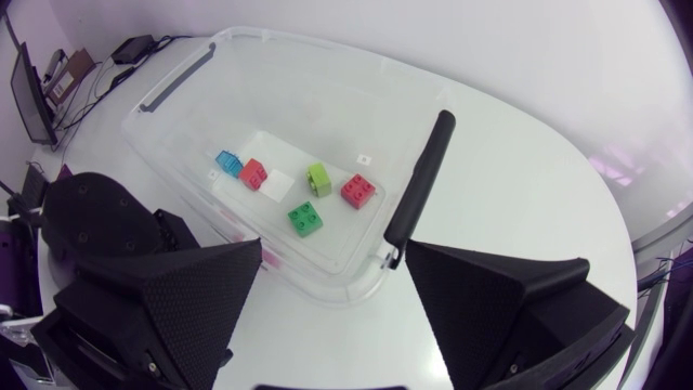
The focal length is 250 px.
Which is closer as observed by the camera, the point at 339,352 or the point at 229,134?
the point at 339,352

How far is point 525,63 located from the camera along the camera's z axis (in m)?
0.335

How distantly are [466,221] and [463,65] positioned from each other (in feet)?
1.074

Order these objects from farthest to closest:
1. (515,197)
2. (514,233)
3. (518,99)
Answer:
1. (518,99)
2. (515,197)
3. (514,233)

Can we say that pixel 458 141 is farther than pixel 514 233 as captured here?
Yes

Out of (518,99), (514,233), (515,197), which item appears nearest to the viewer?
(514,233)

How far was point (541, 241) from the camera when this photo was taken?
0.924 ft

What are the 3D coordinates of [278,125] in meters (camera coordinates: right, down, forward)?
(-0.087, -0.086, 0.357)

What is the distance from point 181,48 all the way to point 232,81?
52.6 centimetres

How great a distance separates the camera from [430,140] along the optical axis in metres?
0.150

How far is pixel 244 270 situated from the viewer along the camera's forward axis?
8.5 centimetres

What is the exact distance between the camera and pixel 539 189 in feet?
1.061

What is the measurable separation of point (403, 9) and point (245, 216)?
455 mm

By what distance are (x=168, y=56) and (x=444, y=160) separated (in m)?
0.801

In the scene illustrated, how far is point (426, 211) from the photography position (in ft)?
1.036

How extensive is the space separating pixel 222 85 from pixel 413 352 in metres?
0.415

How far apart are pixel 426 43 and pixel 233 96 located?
1.242ft

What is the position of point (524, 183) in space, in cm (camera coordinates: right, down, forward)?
(31.8, 0.2, 32.9)

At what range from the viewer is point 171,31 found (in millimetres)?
605

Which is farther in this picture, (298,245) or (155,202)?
(155,202)

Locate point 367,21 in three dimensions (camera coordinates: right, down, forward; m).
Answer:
(0.063, -0.332, 0.426)

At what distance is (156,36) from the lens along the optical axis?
63.9 cm

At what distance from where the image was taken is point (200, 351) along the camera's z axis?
0.170ft
